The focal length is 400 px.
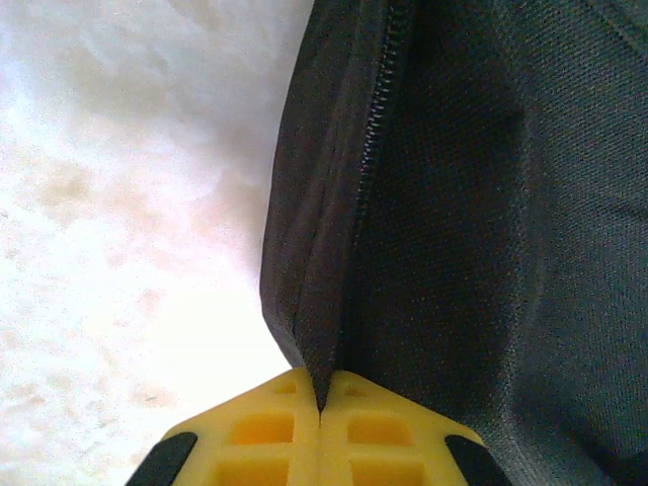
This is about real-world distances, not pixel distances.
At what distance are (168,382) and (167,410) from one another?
17 millimetres

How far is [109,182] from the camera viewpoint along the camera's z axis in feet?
0.59

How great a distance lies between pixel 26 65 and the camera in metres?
0.17

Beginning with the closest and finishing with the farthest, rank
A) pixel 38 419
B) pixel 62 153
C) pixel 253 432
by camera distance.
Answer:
pixel 253 432 < pixel 62 153 < pixel 38 419

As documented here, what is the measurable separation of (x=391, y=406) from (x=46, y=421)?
0.20 m

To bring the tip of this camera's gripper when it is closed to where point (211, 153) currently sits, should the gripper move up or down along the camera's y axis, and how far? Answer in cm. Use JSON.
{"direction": "up", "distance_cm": 7.8}

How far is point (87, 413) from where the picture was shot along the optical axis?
20.1cm

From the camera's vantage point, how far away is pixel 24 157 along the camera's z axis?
17.2 centimetres

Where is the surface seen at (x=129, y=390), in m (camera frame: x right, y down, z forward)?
(-0.097, 0.074, 0.203)

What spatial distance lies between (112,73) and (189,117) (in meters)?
0.04

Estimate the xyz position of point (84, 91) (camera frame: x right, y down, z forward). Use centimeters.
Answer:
(-10.1, -6.7, 17.1)

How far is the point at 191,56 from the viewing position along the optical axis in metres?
0.18

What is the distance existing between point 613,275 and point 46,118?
10.57 inches

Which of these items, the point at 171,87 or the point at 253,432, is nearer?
the point at 253,432

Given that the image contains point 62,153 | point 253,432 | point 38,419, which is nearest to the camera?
point 253,432

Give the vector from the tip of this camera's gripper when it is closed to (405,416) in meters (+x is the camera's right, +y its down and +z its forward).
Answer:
(0.015, -0.004, -0.023)

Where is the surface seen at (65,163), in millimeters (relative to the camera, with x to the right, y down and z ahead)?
(-112, -37, 175)

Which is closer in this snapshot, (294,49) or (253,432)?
(253,432)

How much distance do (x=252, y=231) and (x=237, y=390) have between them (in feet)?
0.29

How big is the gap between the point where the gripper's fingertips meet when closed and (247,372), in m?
0.13

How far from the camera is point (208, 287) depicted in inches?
7.87

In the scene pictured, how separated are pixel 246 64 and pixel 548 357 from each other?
202 mm

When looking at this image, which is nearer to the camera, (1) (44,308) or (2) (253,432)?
(2) (253,432)

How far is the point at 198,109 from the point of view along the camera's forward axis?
18.2 cm

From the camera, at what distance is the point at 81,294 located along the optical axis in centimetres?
18.8

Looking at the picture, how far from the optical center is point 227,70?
18.1cm

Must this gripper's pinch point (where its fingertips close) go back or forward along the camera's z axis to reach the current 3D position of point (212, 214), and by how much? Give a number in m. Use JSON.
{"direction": "forward", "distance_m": 0.099}
